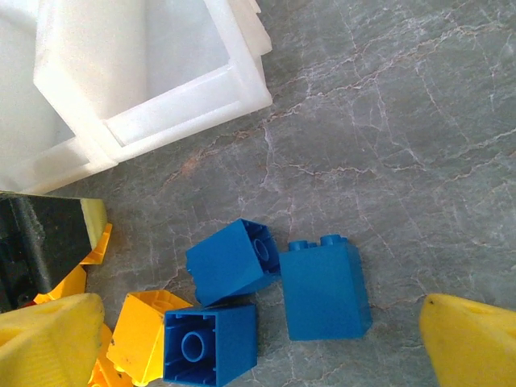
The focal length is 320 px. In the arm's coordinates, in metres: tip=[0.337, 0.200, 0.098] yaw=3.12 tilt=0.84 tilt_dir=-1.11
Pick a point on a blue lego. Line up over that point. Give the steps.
Blue lego: pixel (326, 305)
Spot straight below the gripper: (315, 299)
Offset right in the picture ≈ 0.004 m
Offset up in the picture ≈ -0.003 m
Picture right, in the arm's axes = (cos(yaw), sin(yaw)) = (cos(3.12), sin(3.12)) = (-1.000, 0.022)
Picture up, in the arm's axes = (-sin(yaw), cos(yaw)) = (-0.022, -1.000)
Move = offset right * picture right + offset up * picture up = 0.004 * (-1.000, 0.022) + (-0.003) * (-0.022, -1.000) = (-0.004, 0.003) m
New position = tip + move = (0.337, 0.200) + (-0.004, 0.003) = (0.333, 0.203) m
Length of the move = sqrt((-0.004)^2 + 0.003^2) = 0.005 m
Lined up before moving (within 0.02 m)? 0.005 < 0.02, so yes
